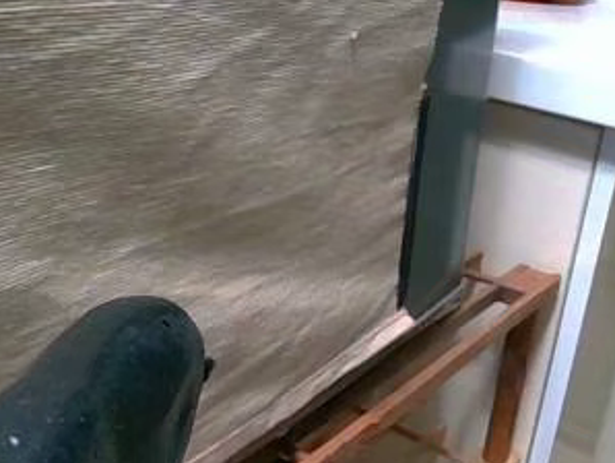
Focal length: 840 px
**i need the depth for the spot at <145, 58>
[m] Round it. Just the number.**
0.26

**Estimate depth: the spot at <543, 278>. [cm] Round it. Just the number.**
60

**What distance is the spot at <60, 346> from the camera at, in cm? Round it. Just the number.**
8

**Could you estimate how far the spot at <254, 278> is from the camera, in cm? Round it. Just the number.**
34

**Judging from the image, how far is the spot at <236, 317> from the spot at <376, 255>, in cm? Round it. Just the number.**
10

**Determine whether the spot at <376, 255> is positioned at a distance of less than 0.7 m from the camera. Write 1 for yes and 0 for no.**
1

